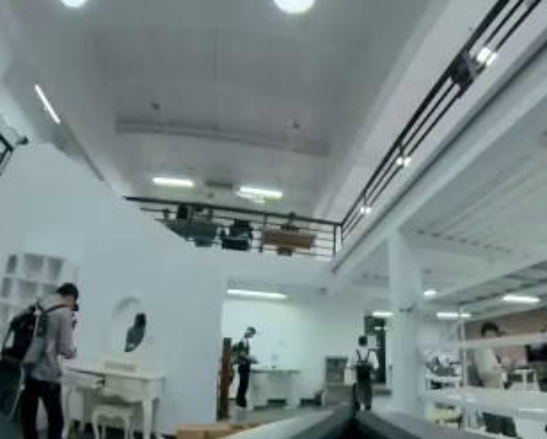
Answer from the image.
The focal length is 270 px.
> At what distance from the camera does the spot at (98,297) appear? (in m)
3.02 meters.
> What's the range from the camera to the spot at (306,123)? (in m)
6.58 meters.
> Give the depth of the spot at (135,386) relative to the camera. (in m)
2.29 meters.
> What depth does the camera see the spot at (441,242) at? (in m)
3.11 meters.
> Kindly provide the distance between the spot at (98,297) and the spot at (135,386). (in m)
1.23 meters.
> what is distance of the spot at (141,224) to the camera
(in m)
3.52 meters.
